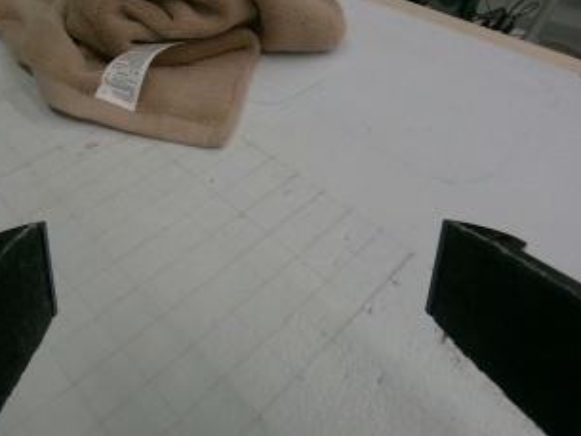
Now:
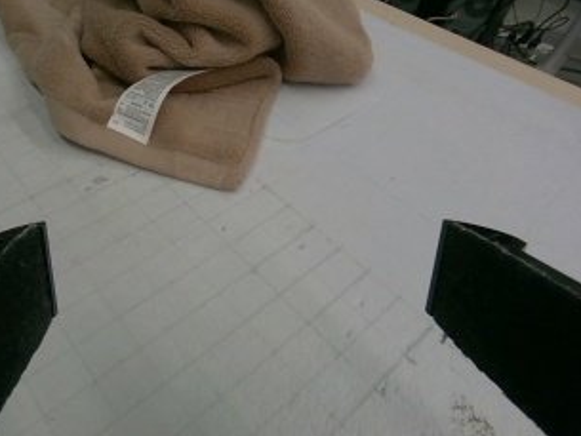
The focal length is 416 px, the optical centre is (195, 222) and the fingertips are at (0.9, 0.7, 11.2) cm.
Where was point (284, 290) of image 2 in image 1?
[272, 229]
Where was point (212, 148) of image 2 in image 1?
[197, 110]
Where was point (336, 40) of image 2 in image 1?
[308, 7]
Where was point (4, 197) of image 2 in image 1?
[0, 165]
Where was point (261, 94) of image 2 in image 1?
[241, 63]
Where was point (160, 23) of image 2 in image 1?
out of view
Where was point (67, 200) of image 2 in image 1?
[61, 165]
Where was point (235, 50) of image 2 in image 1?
[213, 20]
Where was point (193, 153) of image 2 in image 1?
[179, 115]
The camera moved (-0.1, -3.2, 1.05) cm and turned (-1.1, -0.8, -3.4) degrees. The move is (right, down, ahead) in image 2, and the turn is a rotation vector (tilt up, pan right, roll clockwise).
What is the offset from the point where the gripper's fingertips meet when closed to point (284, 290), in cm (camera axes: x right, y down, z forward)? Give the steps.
Match in image 1: (272, 229)
Lens distortion: small
Without the rotation = (272, 229) rotated by (1.1, 0.8, 3.4) degrees = (278, 226)
Parallax in y = 226 − 290 = -64 px
Pixels from centre = 226 − 222 = 4 px
Depth = (focal length × move down − pixels from centre × move ahead) / parallax = (416 × (-3.2) − 4 × 1.05) / (-64) = (-1331.2 − 4.2) / (-64) = -1335.4 / (-64) = 20.9 cm
Right of the camera = (x − centre x) × depth / focal length = (284 − 195) × 20.9 / 416 = 4.5 cm
Down from the camera = (y − centre y) × depth / focal length = (290 − 222) × 20.9 / 416 = 3.4 cm
From the fingertips = (right, down, depth) − fingertips = (4.5, 3.4, 20.9) − (0.9, 0.7, 11.2) = (3.6, 2.7, 9.7) cm
Between the fingers? no
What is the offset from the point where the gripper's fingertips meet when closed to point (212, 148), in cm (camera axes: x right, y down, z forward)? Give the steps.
Match in image 1: (197, 110)
Lens distortion: small
Without the rotation = (197, 110) rotated by (1.1, 0.8, 3.4) degrees = (210, 102)
Parallax in y = 102 − 148 = -46 px
Pixels from centre = 102 − 222 = -120 px
Depth = (focal length × move down − pixels from centre × move ahead) / parallax = (416 × (-3.2) − (-120) × 1.05) / (-46) = (-1331.2 − (-126)) / (-46) = -1205.2 / (-46) = 26.2 cm
Right of the camera = (x − centre x) × depth / focal length = (212 − 195) × 26.2 / 416 = 1.1 cm
Down from the camera = (y − centre y) × depth / focal length = (148 − 222) × 26.2 / 416 = -4.7 cm
From the fingertips = (right, down, depth) − fingertips = (1.1, -4.7, 26.2) − (0.9, 0.7, 11.2) = (0.2, -5.4, 15.0) cm
Between the fingers? no
